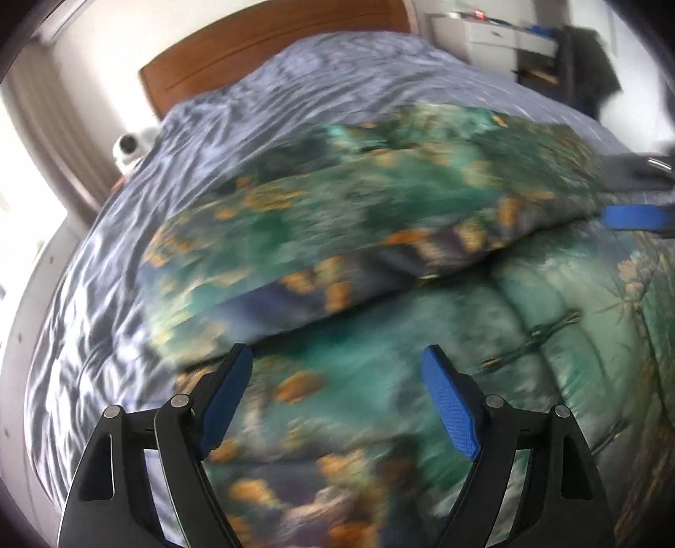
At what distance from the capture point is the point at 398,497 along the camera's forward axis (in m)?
0.10

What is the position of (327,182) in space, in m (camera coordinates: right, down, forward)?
(-0.009, -0.092, 0.234)

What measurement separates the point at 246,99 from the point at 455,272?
4.102 ft

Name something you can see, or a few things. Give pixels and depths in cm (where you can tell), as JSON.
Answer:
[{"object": "white dresser", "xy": [493, 38]}, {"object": "brown wooden headboard", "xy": [270, 42]}, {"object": "large green padded jacket", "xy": [422, 320], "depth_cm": 15.8}, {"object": "blue checked quilt", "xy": [262, 110]}]

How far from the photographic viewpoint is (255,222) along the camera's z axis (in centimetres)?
21.1

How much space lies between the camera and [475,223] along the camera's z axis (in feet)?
0.58

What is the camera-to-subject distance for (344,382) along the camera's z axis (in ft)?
0.49

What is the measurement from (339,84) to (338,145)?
0.63m

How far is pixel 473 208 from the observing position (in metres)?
0.18

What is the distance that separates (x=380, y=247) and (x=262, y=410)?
5.22 inches

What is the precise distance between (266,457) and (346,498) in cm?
5.4

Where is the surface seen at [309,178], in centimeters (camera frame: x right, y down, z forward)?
(-2.6, -10.0, 24.3)

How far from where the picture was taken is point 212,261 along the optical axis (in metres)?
0.20

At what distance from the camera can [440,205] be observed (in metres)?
0.19

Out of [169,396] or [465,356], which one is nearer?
[465,356]

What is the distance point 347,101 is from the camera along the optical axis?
52.8 centimetres

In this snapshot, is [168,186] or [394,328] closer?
[394,328]
